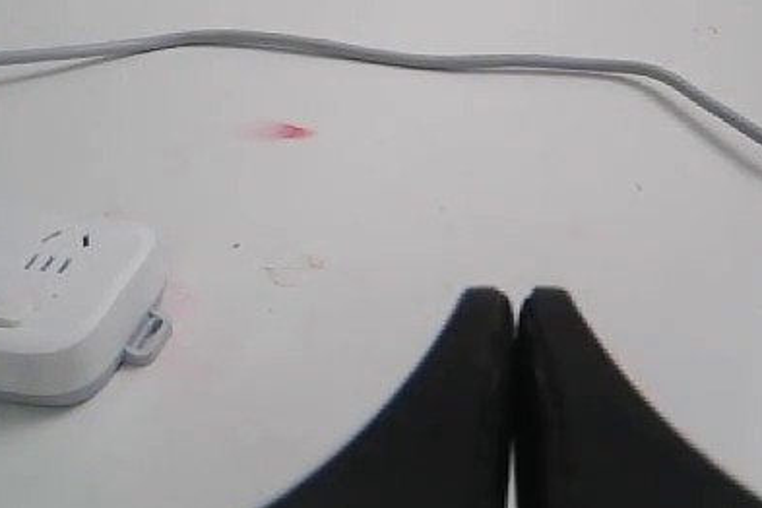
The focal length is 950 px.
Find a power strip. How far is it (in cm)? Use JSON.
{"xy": [10, 303], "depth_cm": 33.2}
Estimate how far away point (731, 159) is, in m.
0.47
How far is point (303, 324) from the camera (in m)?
0.37
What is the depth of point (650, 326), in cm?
37.4
